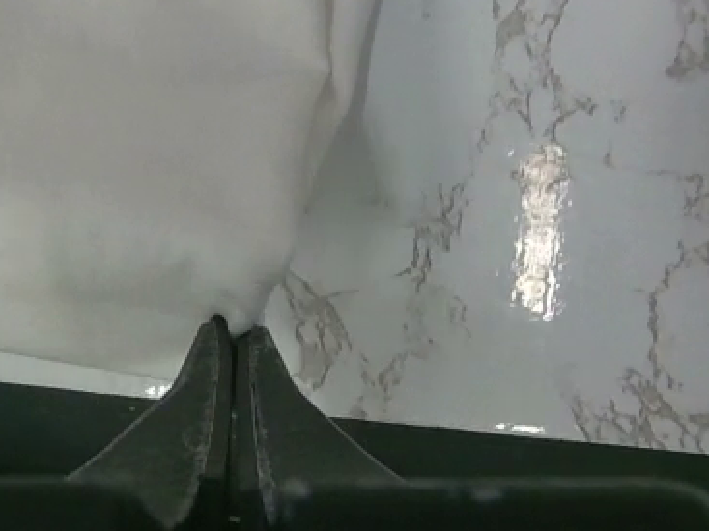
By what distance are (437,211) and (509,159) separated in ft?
0.06

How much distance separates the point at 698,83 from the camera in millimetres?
165

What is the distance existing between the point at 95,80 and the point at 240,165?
0.128 ft

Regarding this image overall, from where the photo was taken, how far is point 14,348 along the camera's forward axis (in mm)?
174

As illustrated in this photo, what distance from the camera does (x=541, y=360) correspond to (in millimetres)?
177

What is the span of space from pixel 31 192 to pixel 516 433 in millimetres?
124

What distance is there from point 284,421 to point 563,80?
0.349 feet

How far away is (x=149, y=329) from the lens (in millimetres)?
169

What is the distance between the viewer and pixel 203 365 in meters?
0.12

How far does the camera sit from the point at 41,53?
0.16 m

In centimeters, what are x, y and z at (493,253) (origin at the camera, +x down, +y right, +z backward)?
(-0.3, 3.0, -17.4)

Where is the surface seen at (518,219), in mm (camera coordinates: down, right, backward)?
(-10, 36, -173)

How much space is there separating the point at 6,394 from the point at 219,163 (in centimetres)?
8.9

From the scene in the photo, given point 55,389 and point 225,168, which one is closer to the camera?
point 225,168

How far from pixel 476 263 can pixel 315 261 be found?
0.119 ft

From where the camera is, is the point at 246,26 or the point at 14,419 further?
the point at 14,419

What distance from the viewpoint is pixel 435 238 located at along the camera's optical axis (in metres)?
0.17

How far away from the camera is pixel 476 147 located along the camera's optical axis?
17.1 centimetres

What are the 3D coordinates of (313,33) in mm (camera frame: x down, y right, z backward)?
(-50, -9, -160)

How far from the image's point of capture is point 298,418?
0.323 ft
